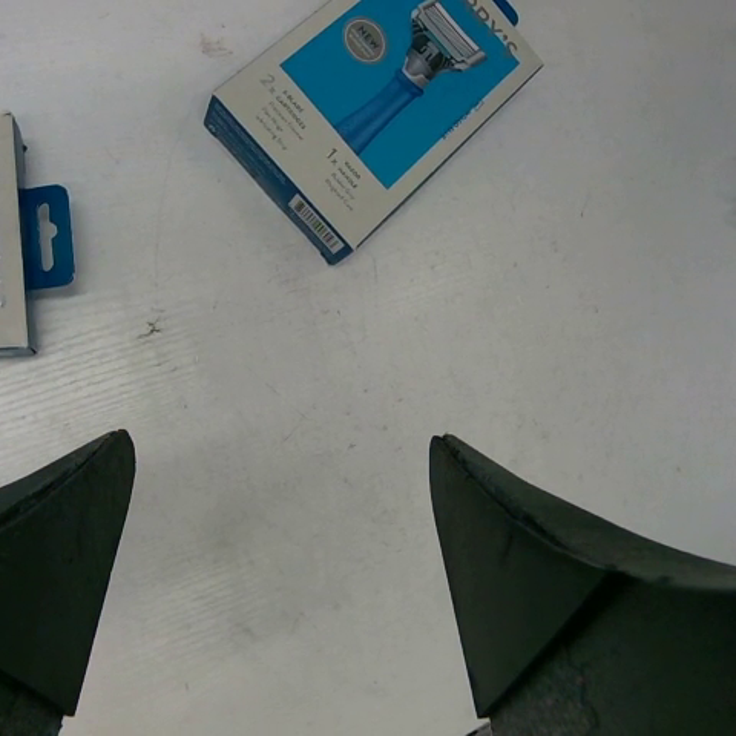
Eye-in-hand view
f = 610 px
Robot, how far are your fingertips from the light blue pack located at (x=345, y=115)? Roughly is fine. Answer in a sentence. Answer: It measures 0.25 m.
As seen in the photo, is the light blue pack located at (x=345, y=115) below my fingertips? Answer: No.
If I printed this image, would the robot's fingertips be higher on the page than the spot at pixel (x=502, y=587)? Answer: Yes.
